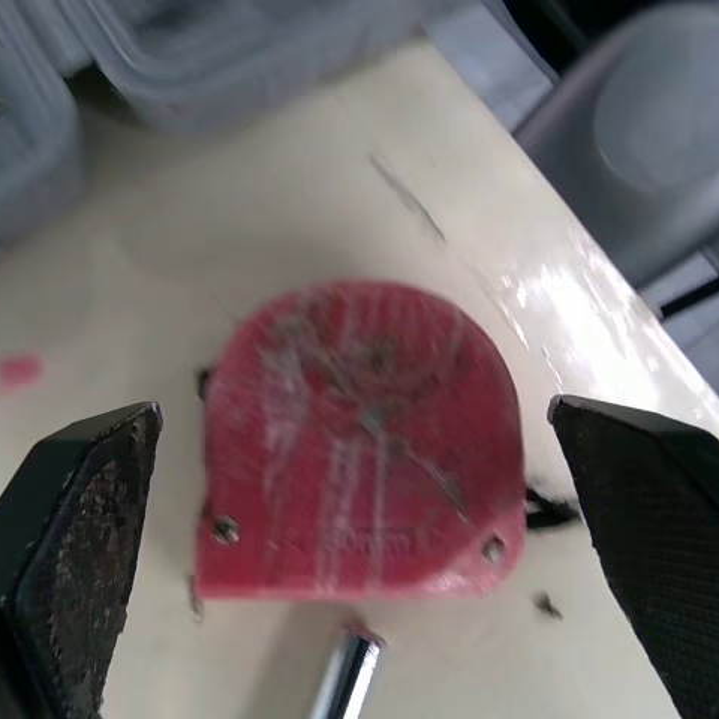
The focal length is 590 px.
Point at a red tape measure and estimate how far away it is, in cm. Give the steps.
Location: (354, 435)
Edges: (204, 441), (520, 441)
Size in the image = 520 - 204 = 316 px
Real size ~ 5.1 cm
Distance = focal length * real size / size in the image = 590 * 5.1 / 316 = 9.5 cm
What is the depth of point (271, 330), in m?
0.10
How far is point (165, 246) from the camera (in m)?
0.12
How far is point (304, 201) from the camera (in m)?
0.12
